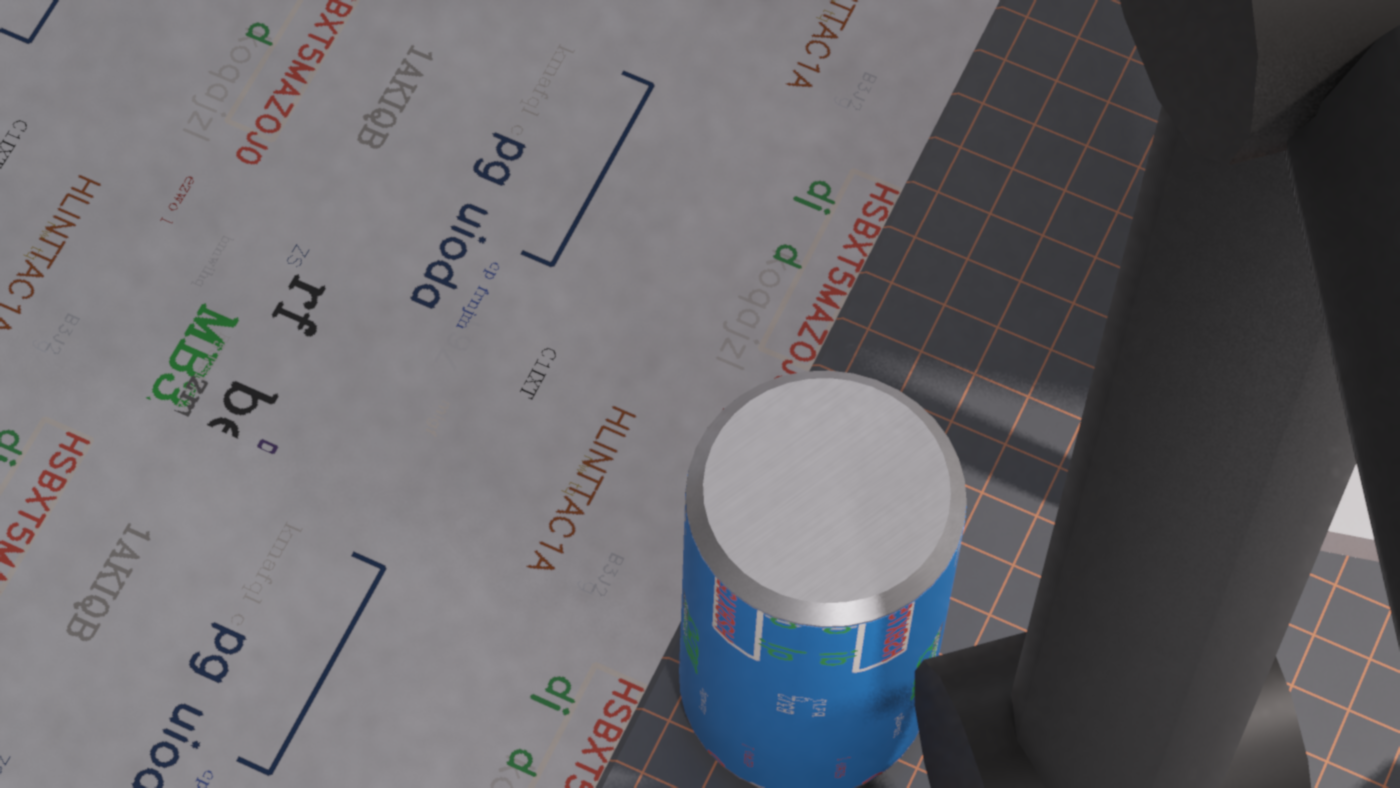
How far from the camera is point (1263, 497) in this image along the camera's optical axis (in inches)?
25.48

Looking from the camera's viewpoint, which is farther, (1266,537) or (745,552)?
(745,552)

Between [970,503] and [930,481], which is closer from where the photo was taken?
[930,481]

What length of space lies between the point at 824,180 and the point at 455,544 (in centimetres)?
26.2

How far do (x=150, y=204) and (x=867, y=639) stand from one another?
1009mm

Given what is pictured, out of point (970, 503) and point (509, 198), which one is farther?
point (509, 198)

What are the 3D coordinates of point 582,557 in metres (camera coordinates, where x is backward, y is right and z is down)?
(-1.754, -0.055, 0.076)

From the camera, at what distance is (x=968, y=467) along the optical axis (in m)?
1.02

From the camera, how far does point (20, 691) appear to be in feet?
5.64

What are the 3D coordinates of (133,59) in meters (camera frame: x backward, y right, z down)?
(-1.869, -0.280, -0.165)

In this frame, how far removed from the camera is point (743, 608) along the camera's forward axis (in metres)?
0.88

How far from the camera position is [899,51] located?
187.8 cm

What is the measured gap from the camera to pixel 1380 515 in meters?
0.50

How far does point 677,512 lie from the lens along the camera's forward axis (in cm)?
176.5

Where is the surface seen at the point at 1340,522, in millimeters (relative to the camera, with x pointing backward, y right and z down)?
(-1002, 170, 34)

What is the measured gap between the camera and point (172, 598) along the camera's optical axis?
5.713 feet

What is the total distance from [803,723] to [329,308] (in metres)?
0.91

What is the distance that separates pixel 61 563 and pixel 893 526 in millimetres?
935

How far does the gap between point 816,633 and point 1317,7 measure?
0.40 m

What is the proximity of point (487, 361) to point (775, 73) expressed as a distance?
212mm

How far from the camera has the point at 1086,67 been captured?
1.08m

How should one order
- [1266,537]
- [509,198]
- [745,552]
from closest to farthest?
[1266,537], [745,552], [509,198]

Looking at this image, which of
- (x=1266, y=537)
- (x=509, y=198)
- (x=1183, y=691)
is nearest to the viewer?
(x=1266, y=537)
